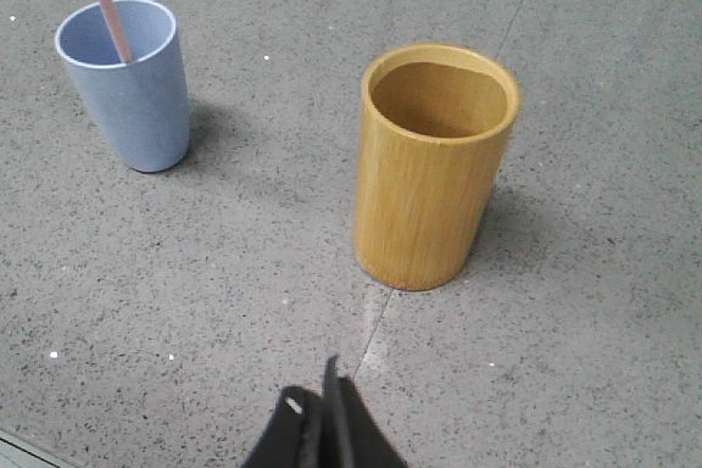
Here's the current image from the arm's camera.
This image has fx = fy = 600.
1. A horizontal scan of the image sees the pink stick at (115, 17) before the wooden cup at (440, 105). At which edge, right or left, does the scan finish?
right
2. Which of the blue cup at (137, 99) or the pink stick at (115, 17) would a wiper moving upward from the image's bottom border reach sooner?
the blue cup
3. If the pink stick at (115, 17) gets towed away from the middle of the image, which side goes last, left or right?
right
